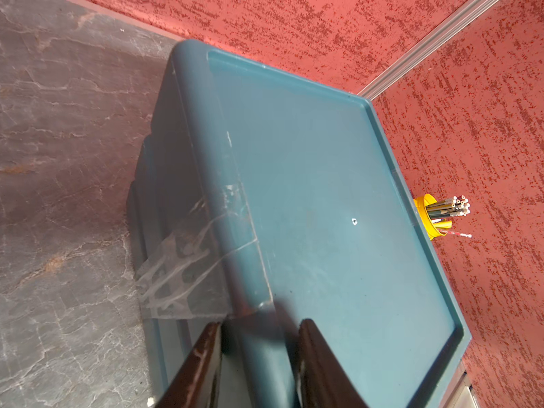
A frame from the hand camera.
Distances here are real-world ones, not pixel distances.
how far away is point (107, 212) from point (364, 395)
28.8 centimeters

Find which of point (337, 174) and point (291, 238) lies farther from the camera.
Point (337, 174)

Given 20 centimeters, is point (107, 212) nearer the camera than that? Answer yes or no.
No

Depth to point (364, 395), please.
10.9 centimeters

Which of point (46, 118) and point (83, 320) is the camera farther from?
Point (46, 118)

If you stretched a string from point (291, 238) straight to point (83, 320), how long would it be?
23.9 centimeters

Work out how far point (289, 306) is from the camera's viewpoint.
9.9 centimeters

